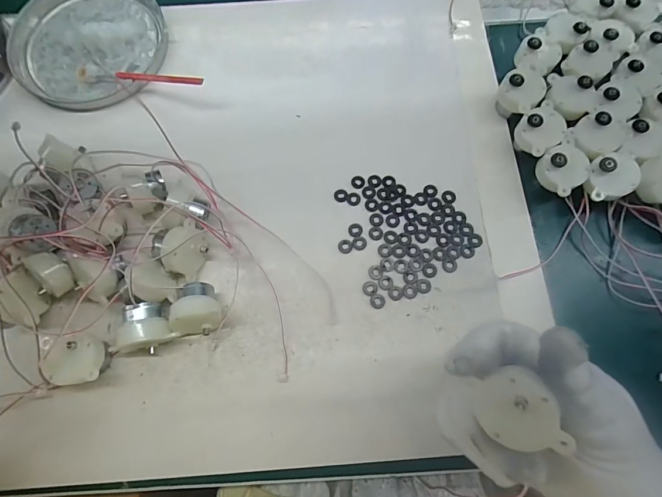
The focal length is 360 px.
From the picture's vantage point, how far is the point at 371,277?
26.2cm

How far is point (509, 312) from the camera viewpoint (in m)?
0.248

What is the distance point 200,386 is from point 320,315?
93 millimetres

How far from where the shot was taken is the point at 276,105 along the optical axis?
0.990 feet

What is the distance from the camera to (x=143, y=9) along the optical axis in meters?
0.324

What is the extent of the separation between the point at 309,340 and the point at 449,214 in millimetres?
140

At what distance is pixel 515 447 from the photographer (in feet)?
0.501

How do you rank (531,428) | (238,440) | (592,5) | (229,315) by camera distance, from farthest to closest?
(592,5) → (229,315) → (238,440) → (531,428)

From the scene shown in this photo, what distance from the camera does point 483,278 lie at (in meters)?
0.261

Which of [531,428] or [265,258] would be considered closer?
[531,428]

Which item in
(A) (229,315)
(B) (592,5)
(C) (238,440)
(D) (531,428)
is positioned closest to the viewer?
(D) (531,428)

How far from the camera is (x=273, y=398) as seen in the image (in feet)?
0.787

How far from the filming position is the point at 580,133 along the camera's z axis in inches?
10.24

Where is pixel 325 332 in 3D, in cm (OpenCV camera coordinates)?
(-0.4, 5.9, 25.2)

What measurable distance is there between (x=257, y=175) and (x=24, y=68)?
0.742 ft

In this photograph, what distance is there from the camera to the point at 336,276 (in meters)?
0.263

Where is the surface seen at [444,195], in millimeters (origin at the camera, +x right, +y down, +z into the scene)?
(88, -41, 277)

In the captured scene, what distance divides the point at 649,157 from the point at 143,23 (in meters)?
0.418

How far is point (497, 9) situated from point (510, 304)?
10.41 inches

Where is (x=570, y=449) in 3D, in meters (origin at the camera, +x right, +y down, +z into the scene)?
(0.094, 0.079, 0.141)

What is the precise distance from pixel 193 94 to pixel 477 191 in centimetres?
24.7

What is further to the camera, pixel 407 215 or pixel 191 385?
pixel 407 215

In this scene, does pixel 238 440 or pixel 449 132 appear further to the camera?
pixel 449 132
